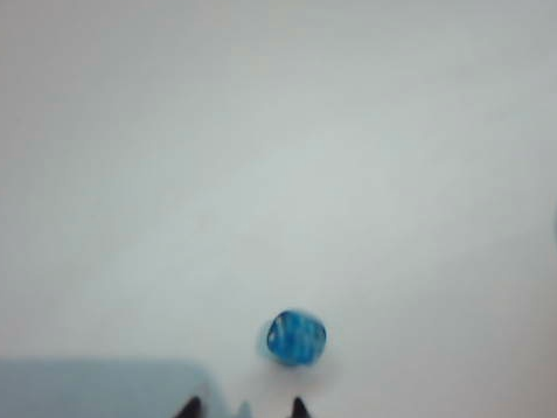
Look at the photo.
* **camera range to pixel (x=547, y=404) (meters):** 0.15
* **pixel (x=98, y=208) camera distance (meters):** 0.17
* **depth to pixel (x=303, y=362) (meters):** 0.15
